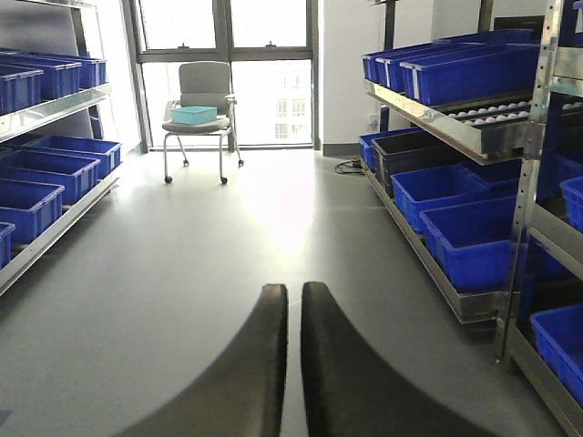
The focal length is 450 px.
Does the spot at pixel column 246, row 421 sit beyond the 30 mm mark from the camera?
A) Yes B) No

A) Yes

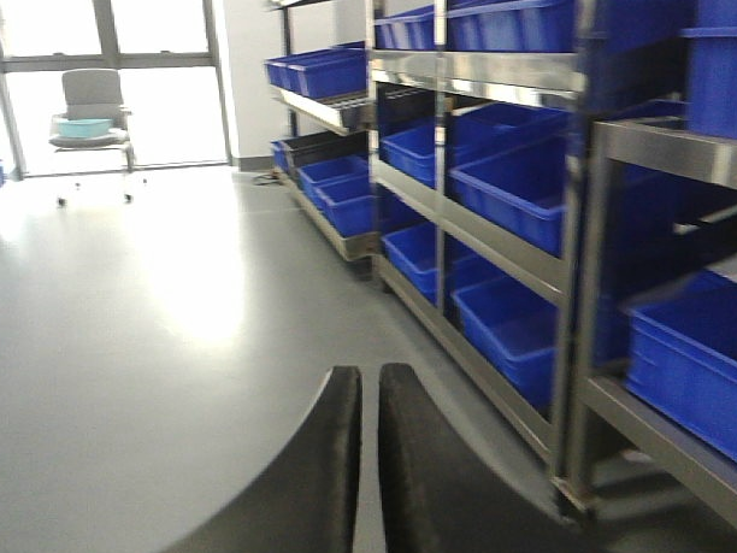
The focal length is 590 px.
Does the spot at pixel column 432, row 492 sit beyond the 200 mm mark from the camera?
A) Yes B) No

B) No

